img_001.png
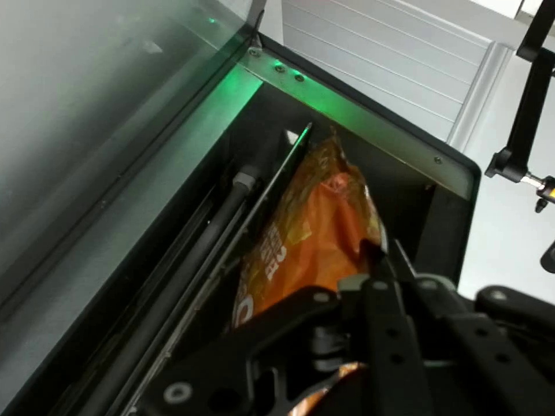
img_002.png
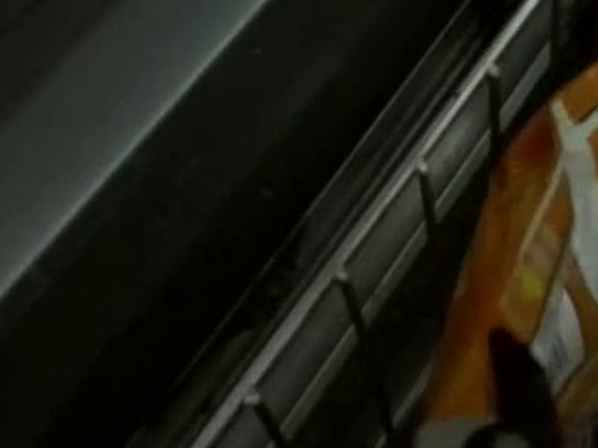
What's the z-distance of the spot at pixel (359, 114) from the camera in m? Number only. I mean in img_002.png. 0.273
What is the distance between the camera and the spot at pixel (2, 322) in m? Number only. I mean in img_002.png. 0.164
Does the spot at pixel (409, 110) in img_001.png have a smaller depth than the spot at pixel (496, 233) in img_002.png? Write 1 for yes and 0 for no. 0
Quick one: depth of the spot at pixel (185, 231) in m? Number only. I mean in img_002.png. 0.221
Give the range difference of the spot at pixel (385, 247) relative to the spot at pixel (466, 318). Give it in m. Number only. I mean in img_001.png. 0.053
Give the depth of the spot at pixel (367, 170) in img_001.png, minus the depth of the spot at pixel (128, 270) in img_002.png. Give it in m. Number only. 0.087
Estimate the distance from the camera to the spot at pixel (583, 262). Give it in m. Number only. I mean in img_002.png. 0.182
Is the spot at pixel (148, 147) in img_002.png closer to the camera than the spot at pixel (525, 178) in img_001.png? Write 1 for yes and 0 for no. 1
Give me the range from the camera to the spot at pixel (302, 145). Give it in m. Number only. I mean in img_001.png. 0.278
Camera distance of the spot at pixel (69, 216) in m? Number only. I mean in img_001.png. 0.178
